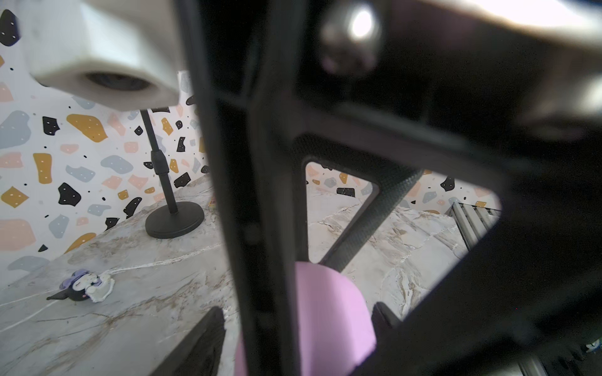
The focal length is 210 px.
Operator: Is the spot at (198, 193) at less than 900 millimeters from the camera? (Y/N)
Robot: Y
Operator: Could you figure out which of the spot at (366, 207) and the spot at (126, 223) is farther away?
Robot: The spot at (126, 223)
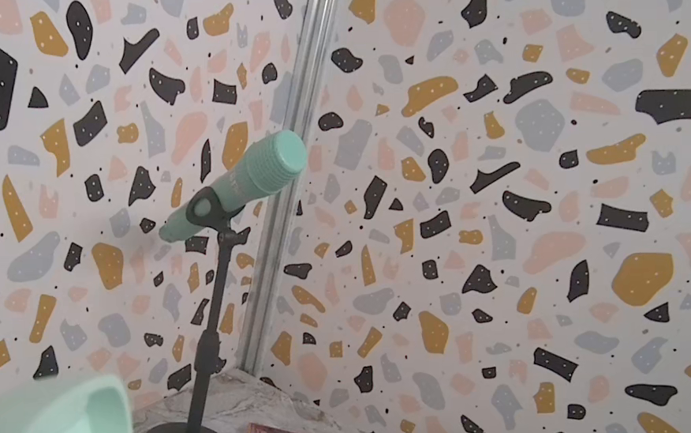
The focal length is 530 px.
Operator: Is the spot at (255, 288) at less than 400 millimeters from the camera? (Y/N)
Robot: N
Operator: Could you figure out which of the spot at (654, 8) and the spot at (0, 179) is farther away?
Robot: The spot at (654, 8)
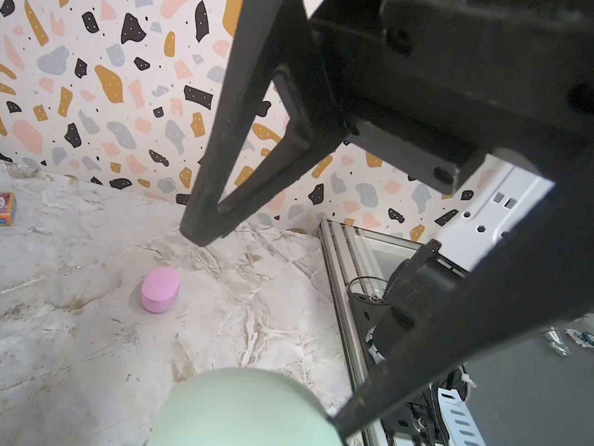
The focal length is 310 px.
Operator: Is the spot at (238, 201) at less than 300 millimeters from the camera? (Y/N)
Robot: Y
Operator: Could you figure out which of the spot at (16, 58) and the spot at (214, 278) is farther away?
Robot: The spot at (16, 58)
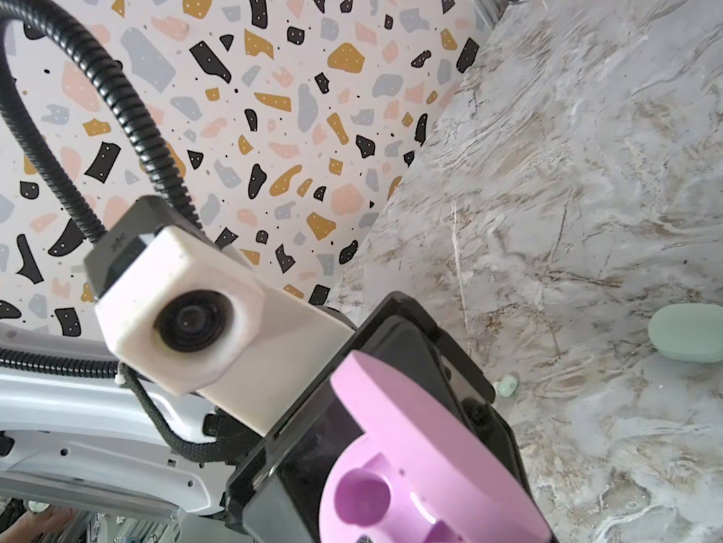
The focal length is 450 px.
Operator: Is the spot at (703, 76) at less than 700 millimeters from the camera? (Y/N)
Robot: Y
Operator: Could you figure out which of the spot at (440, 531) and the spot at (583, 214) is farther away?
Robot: The spot at (583, 214)
